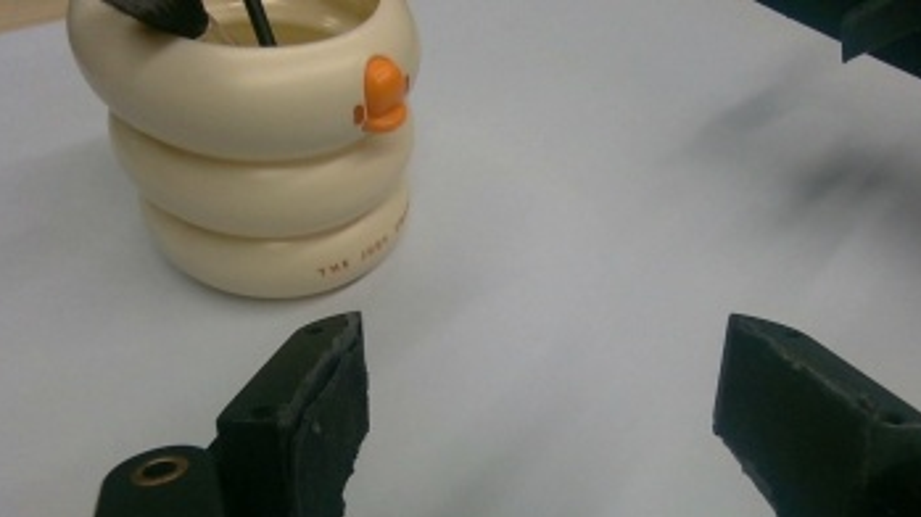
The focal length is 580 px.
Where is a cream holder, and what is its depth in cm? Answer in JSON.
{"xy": [262, 133], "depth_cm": 15.8}
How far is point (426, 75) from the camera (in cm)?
33.9
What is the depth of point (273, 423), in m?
0.07
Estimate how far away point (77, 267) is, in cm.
21.6
